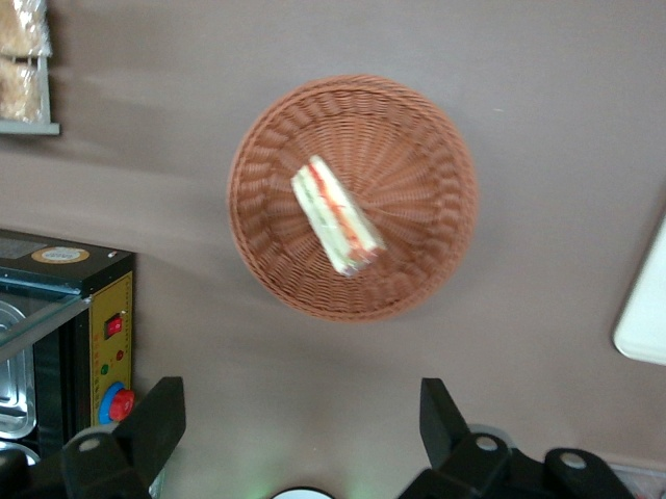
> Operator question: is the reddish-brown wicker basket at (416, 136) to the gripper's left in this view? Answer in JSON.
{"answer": false}
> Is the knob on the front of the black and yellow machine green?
No, it's red.
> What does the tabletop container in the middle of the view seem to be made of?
It seems to be made of woven wicker or a similar material.
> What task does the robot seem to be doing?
Handling food, possibly preparing a sandwich.
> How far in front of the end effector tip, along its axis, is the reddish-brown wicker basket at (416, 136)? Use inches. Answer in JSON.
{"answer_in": 13.6}
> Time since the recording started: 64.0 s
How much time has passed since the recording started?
64.0 s
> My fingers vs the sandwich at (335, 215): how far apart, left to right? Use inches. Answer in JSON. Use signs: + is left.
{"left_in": -0.5}
